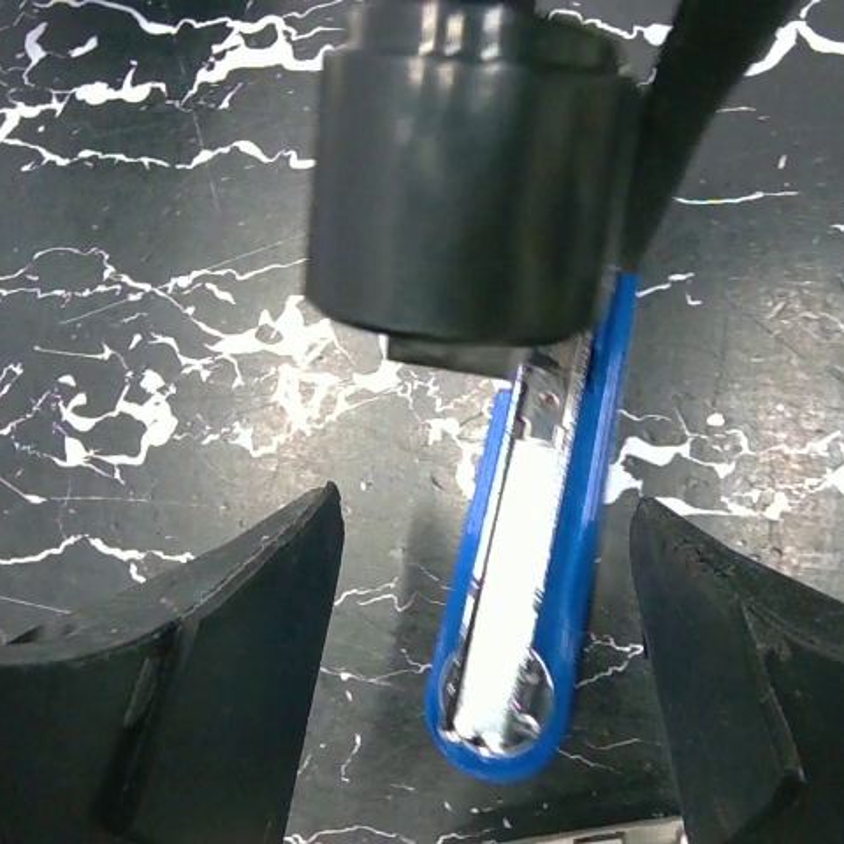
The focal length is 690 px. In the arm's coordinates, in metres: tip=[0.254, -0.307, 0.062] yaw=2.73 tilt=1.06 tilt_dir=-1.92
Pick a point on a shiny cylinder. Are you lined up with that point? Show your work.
Shiny cylinder: at (477, 123)
Where the gripper would land if lowered straight down: (481, 514)
Gap right in the picture ≈ 0.015 m
Gap up in the picture ≈ 0.021 m
Picture right, in the arm's axes = (cos(yaw), sin(yaw)) = (cos(2.73), sin(2.73)) = (-0.916, 0.400)
Picture up, in the arm's axes = (-sin(yaw), cos(yaw)) = (-0.400, -0.916)
Move = gap right * picture right + gap up * picture up = 0.015 * (-0.916, 0.400) + 0.021 * (-0.400, -0.916) = (-0.022, -0.013) m
Target = tip + move = (0.254, -0.307) + (-0.022, -0.013) = (0.232, -0.320) m
Distance to move = sqrt((-0.022)^2 + (-0.013)^2) = 0.026 m
Lined up (within 0.02 m)? 0.026 >= 0.02, so no
